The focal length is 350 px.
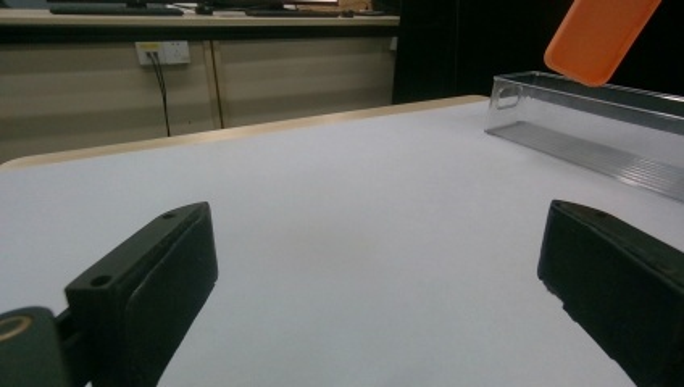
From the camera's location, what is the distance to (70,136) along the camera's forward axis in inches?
47.76

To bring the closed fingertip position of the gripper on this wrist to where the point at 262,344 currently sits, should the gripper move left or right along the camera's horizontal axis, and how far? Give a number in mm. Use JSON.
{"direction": "left", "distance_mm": 51}

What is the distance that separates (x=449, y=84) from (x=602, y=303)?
5.237ft

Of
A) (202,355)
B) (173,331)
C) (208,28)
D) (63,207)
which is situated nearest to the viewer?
(173,331)

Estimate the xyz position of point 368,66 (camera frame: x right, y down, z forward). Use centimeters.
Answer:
(13.1, -64.9, 178.7)

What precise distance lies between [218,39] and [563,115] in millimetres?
1274

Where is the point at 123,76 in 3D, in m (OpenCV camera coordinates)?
(-0.773, -0.414, 1.224)

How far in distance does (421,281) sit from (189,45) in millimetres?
1389

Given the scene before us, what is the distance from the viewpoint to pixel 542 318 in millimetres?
200

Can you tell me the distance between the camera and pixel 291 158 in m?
0.375

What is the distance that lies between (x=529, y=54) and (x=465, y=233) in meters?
1.133

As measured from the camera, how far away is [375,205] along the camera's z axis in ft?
0.986

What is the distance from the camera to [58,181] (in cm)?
31.4

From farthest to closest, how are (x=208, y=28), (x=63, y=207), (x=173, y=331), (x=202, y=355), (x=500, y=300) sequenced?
(x=208, y=28)
(x=63, y=207)
(x=500, y=300)
(x=202, y=355)
(x=173, y=331)

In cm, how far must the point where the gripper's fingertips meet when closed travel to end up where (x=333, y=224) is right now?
16.1

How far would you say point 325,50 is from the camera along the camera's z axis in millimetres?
1612

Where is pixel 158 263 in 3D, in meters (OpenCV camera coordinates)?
(-0.035, 0.013, 0.067)

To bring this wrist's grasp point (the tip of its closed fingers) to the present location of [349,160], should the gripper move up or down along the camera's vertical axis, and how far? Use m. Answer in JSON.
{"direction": "up", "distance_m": 0.043}

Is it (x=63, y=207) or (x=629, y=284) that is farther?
(x=63, y=207)

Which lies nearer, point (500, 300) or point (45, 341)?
point (45, 341)

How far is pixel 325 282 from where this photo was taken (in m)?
0.219

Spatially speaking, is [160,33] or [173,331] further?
[160,33]

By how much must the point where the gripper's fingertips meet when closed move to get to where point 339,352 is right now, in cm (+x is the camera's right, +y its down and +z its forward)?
(-1.1, 7.3, 6.4)

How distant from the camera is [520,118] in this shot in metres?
0.426

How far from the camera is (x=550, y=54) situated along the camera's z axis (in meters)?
0.378

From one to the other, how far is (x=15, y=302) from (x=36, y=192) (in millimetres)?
141

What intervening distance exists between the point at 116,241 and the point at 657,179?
0.472m
